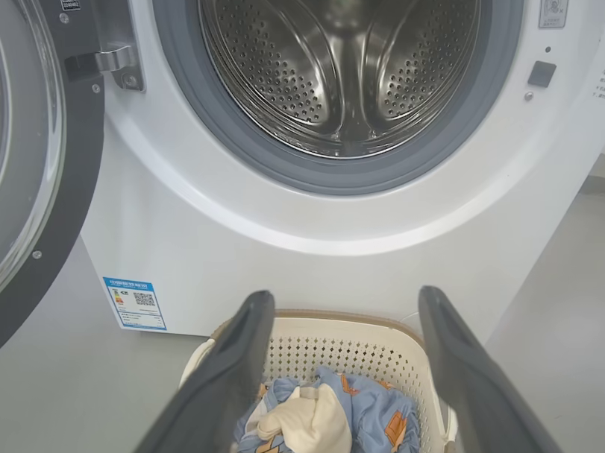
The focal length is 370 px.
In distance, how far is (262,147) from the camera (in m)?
0.414

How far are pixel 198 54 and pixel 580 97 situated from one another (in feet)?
1.190

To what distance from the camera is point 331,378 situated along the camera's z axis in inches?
18.76

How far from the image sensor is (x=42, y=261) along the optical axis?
12.97 inches

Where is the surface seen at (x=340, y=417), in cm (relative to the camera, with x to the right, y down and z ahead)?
(4.5, 22.9, 43.9)

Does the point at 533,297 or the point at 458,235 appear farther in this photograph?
the point at 533,297

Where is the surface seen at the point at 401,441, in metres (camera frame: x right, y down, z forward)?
(0.113, 0.250, 0.415)

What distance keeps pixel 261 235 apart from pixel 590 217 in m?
1.042

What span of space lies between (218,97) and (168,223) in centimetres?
16.5

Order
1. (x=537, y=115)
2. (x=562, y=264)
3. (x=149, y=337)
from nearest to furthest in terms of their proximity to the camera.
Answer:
(x=537, y=115) → (x=149, y=337) → (x=562, y=264)

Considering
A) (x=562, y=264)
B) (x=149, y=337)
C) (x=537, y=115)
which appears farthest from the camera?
(x=562, y=264)

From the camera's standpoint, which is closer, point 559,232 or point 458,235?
point 458,235

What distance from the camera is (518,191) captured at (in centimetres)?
39.1

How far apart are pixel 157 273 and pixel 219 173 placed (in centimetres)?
17.8

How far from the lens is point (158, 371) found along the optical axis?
577 mm

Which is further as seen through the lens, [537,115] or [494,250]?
[494,250]

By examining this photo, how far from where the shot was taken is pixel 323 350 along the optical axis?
530 mm

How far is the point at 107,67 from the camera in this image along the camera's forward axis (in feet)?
1.103

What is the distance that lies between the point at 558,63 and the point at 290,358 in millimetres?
479

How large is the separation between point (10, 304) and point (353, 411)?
36.5 cm

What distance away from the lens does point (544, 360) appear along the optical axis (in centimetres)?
60.8

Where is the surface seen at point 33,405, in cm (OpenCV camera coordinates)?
(-35.6, 23.9, 53.2)

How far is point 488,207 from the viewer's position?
40.8cm
